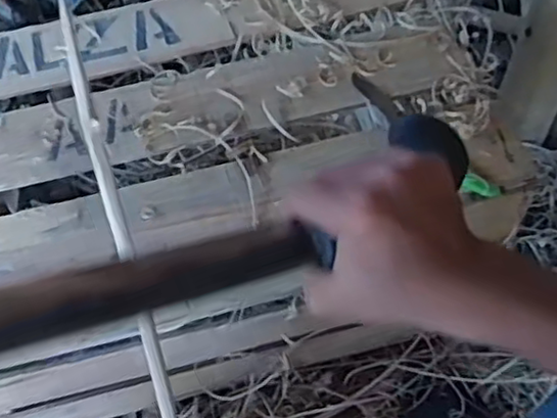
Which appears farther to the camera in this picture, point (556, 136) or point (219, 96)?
point (556, 136)

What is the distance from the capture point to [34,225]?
59.7 centimetres

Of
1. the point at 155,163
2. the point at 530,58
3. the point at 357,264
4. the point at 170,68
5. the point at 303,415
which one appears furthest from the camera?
the point at 530,58

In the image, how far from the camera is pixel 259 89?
0.669 meters

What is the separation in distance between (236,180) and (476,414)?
41.7cm

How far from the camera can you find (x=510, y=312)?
368mm

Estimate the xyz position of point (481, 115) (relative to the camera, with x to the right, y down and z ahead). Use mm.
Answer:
(180, -83, 639)

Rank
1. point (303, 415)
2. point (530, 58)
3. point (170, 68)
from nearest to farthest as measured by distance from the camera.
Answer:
point (170, 68) < point (303, 415) < point (530, 58)

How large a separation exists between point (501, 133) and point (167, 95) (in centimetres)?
31.4

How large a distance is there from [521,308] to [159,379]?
19.2 cm

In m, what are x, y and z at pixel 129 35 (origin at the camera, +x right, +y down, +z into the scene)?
(-0.162, -0.188, 0.722)

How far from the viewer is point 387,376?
2.729 feet

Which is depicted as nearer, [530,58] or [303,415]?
[303,415]

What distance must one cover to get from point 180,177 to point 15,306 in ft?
1.073

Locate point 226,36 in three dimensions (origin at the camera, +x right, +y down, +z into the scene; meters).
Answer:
(-0.056, -0.183, 0.721)

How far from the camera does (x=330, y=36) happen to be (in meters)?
0.708

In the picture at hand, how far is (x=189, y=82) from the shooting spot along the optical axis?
0.682 m

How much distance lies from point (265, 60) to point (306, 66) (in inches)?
1.65

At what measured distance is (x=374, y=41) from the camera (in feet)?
2.313

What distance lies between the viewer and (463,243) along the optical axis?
14.71 inches

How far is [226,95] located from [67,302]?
390 millimetres

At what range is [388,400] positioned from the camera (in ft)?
2.687
